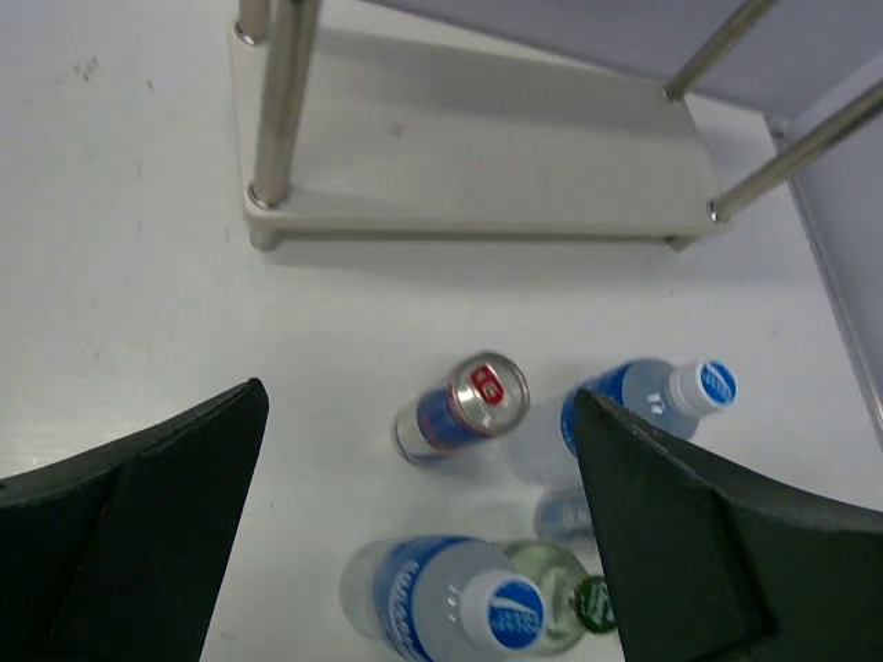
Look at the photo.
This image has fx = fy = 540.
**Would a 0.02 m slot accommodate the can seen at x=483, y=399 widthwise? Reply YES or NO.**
NO

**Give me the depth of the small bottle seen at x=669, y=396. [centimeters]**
30.4 cm

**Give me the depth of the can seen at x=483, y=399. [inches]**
12.7 in

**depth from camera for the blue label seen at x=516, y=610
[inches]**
8.3 in

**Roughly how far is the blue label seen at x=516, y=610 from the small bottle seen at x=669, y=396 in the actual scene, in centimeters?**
15.4 cm

